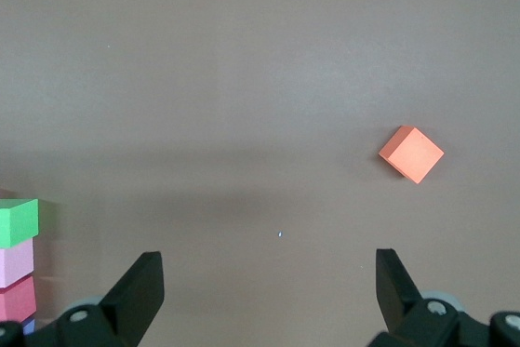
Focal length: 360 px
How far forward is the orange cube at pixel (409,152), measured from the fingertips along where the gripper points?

Around 36.0 cm forward.

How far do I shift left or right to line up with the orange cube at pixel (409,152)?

18.4 cm right to line up with the orange cube at pixel (409,152).

